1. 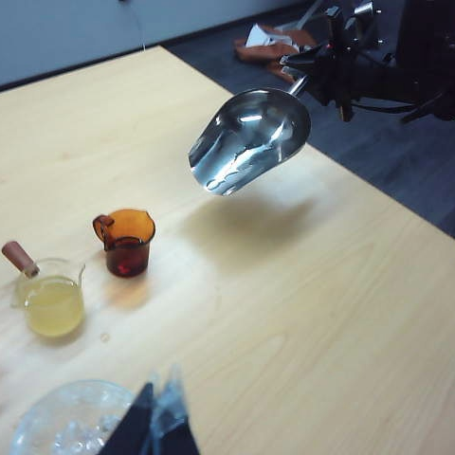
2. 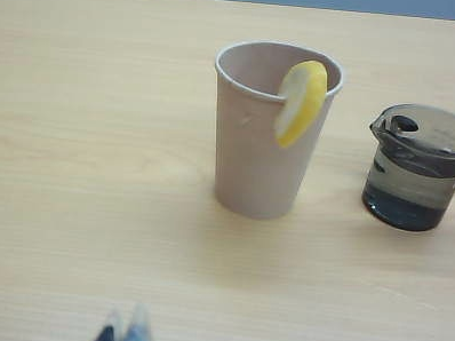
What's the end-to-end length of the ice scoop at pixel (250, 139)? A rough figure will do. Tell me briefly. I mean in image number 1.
Probably 17 cm.
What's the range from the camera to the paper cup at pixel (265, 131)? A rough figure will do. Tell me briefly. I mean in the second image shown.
28 cm.
